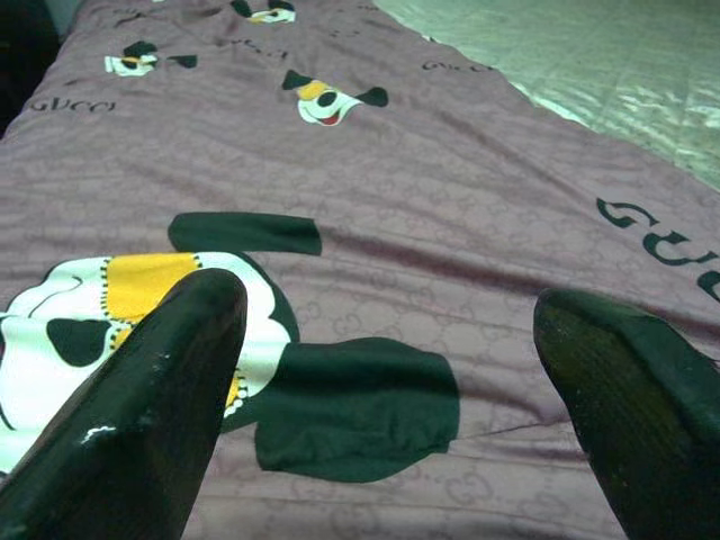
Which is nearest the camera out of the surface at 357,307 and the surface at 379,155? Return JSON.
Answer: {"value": "surface at 357,307"}
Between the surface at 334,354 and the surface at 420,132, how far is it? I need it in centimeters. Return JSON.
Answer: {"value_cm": 30.8}
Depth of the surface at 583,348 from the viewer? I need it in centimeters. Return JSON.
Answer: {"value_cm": 8.2}
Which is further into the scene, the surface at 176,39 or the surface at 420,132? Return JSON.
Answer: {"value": "surface at 176,39"}
